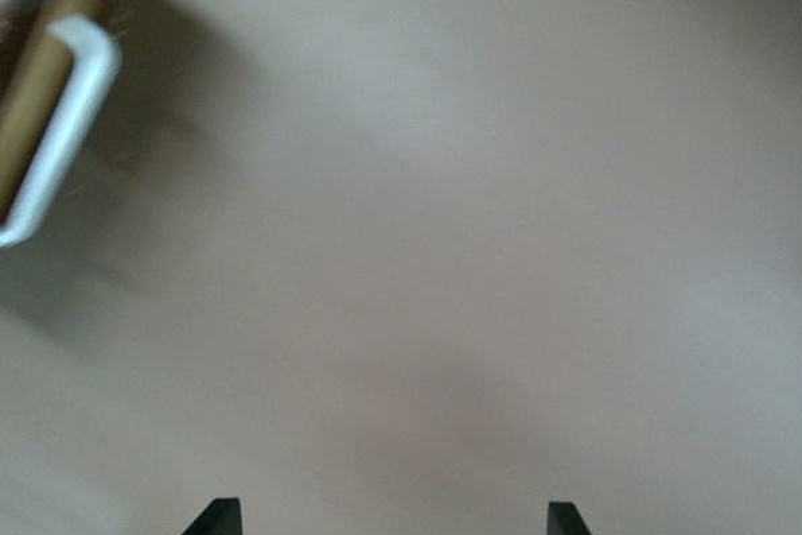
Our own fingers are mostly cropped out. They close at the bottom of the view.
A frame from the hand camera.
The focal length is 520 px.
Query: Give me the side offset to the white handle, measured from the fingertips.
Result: left by 210mm
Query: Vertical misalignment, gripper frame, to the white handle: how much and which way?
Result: up by 218mm
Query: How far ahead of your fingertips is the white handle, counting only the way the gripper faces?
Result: approx. 203mm
